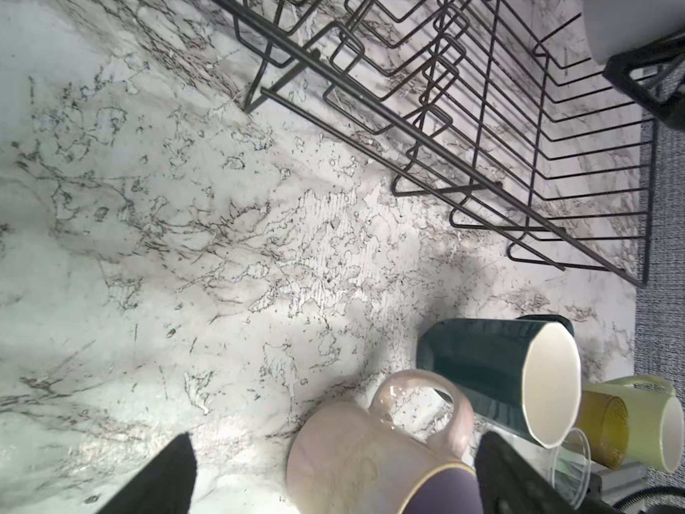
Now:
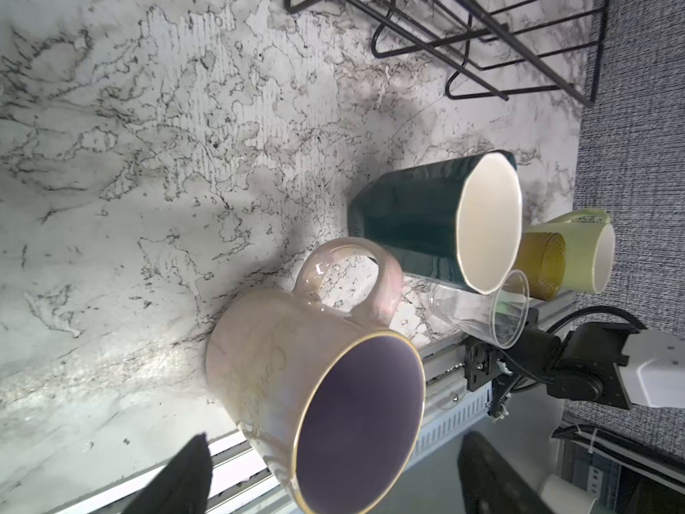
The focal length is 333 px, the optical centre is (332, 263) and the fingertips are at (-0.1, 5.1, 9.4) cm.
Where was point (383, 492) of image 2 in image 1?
out of view
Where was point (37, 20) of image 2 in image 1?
[244, 196]
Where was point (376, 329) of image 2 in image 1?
[452, 460]
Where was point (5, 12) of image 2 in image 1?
[229, 192]
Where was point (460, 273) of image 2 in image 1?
[524, 423]
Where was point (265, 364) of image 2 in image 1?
[356, 472]
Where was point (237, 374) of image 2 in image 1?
[325, 477]
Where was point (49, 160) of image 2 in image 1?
[226, 281]
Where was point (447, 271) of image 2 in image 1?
[506, 416]
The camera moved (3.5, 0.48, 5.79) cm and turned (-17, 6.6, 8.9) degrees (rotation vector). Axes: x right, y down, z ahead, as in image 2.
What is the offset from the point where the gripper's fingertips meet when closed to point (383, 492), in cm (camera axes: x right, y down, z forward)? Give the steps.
In image 1: out of view, so can't triangulate
Estimated depth ≈ 16.6 cm
Right of the camera ≈ 2.5 cm
Down from the camera ≈ 10.7 cm
Offset = (right, down, depth) − fingertips = (2.5, 10.7, 16.6) − (-0.1, 5.1, 9.4) = (2.6, 5.6, 7.2) cm
Between the fingers? no
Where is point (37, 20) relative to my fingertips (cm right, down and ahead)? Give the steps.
In image 1: (244, 196)
Lens distortion: small
Without the rotation = (244, 196) rotated by (17, -6.6, -8.9) degrees = (170, 99)
Parallax in x = 170 − 37 = 133 px
Pixels from centre = 170 − 332 = -162 px
Depth = (focal length × move right − pixels from centre × move ahead) / parallax = (333 × 3.5 − (-162) × 5.79) / 133 = (1165.5 − (-937.98)) / 133 = 2103.48 / 133 = 15.8 cm
Right of the camera ≈ -14.0 cm
Down from the camera ≈ -10.8 cm
Offset = (right, down, depth) − fingertips = (-14.0, -10.8, 15.8) − (-0.1, 5.1, 9.4) = (-13.9, -15.9, 6.4) cm
Between the fingers? no
